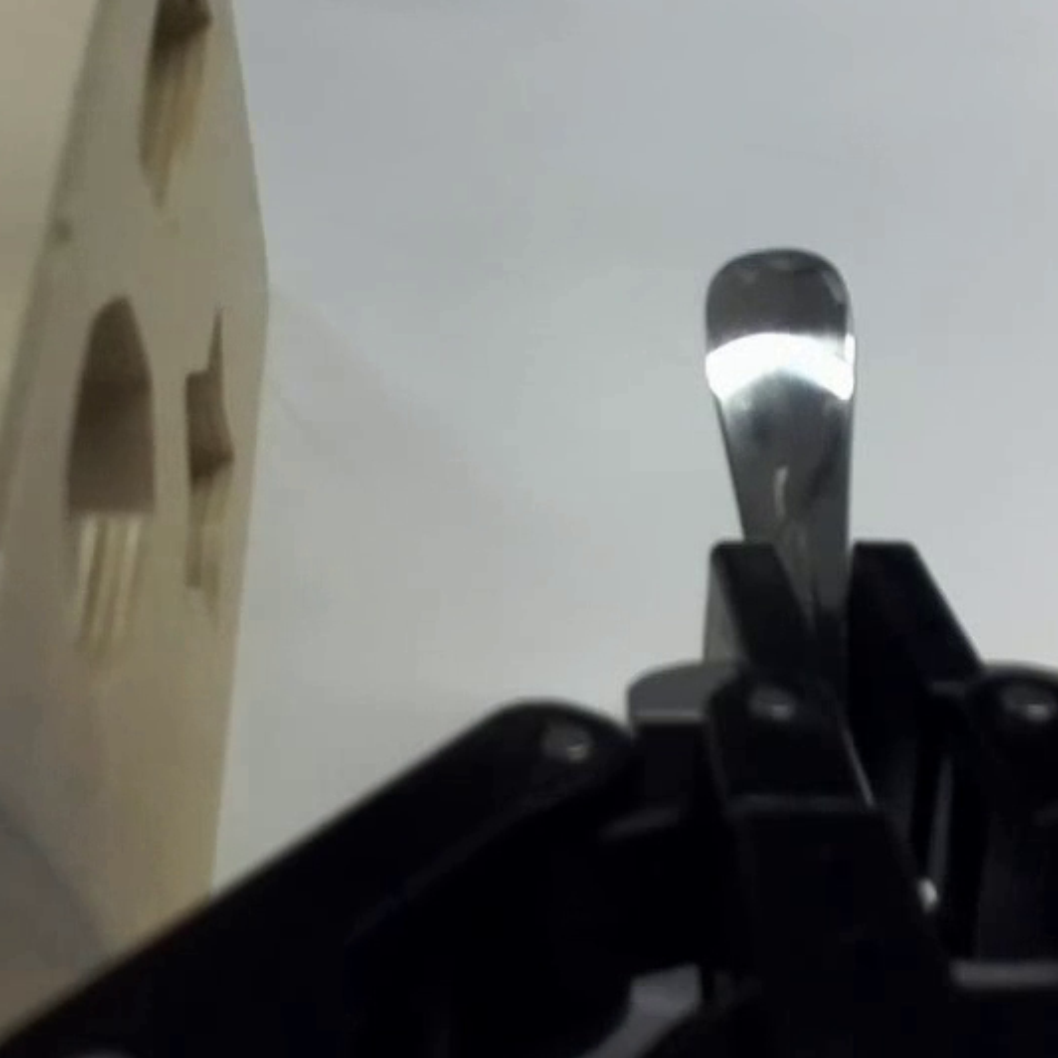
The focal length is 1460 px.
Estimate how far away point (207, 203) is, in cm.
20.8
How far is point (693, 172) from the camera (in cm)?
30.7
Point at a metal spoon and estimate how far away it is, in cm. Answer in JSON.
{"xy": [784, 376], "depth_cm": 18.8}
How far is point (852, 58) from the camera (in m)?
0.328
